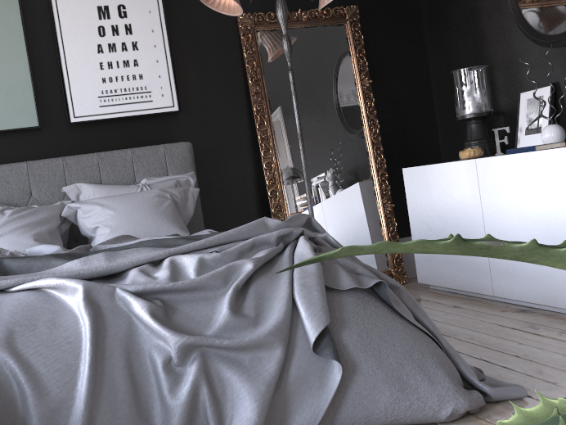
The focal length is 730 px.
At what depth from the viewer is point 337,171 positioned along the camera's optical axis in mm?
5523

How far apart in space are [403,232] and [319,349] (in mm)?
3473

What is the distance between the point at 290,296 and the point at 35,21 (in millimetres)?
3346

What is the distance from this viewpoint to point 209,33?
535 cm

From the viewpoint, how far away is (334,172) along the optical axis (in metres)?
5.51

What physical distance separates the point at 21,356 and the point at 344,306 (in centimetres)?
112

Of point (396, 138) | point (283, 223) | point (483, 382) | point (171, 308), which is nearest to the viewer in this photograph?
point (171, 308)

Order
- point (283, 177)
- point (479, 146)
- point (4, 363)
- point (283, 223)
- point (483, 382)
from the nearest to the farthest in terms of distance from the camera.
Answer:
point (4, 363)
point (483, 382)
point (283, 223)
point (479, 146)
point (283, 177)

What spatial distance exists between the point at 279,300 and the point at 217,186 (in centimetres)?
287

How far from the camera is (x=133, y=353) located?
2.44m

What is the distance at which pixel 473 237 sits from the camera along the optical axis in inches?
178

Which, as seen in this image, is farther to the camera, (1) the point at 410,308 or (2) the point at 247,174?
(2) the point at 247,174

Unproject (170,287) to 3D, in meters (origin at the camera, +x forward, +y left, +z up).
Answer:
(2.54, 0.40, -0.26)

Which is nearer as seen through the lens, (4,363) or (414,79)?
(4,363)

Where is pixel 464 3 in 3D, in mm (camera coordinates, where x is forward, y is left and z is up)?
(5350, -1332, 1534)

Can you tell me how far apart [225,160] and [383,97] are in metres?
1.40

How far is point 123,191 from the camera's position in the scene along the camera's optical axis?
479cm

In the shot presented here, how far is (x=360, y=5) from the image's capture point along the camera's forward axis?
574 cm

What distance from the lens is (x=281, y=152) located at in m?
5.40

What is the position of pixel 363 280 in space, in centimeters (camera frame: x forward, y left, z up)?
(277, -31, -26)

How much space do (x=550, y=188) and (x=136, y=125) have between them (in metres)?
2.85

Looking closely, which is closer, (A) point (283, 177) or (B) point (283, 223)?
(B) point (283, 223)

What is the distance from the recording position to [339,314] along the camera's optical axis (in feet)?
8.58
